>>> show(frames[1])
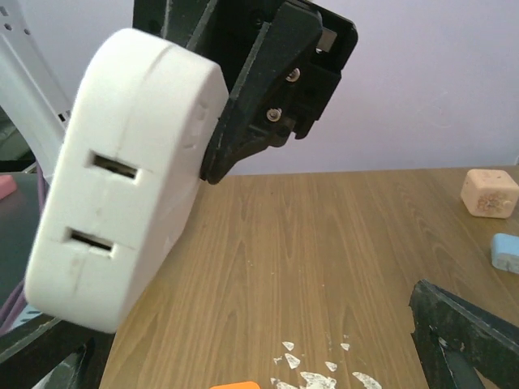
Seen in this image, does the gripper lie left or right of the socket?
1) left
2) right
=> 2
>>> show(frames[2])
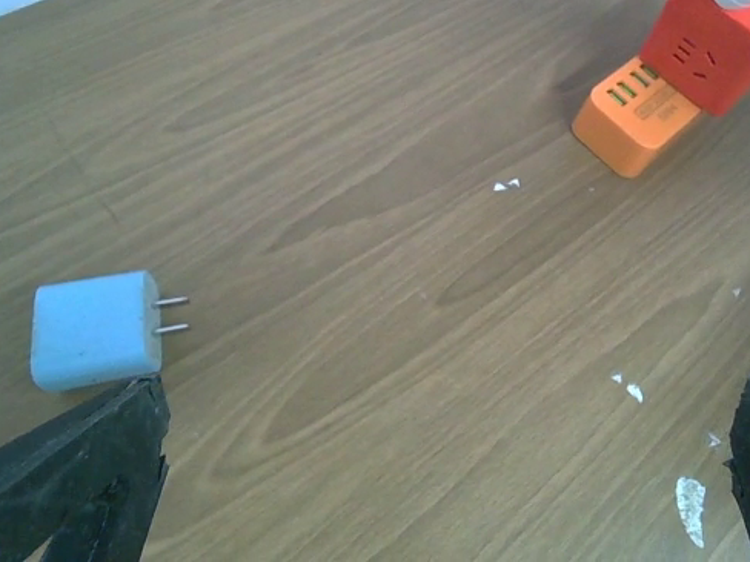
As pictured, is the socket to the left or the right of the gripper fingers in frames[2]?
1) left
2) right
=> 2
